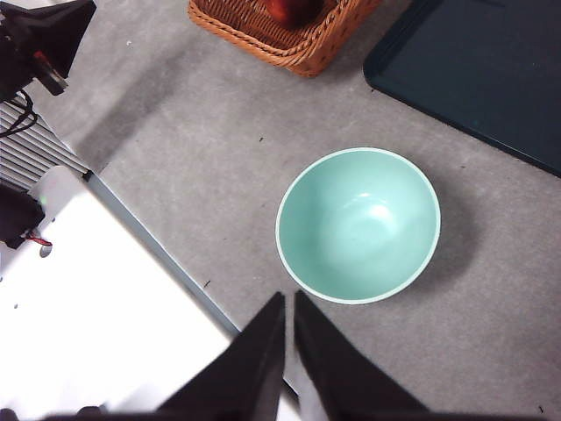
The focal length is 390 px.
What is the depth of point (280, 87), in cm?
43.4
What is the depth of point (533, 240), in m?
0.290
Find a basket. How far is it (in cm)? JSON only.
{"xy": [304, 50], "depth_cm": 36.0}
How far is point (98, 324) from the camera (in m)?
0.401
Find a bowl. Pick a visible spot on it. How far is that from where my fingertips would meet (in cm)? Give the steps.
Where the fingertips would meet: pixel (290, 304), depth ~ 12.3 cm
Bowl: pixel (357, 230), depth ~ 34.1 cm
Forward = object depth - fingertip depth = 34.1 - 12.3 = 21.8 cm
Right of the fingertips ~ 5.9 cm
Down from the fingertips ~ -1.2 cm
Straight-line distance = sqrt(forward**2 + right**2 + down**2) = sqrt(21.8**2 + 5.9**2 + (-1.2)**2) = 22.6 cm
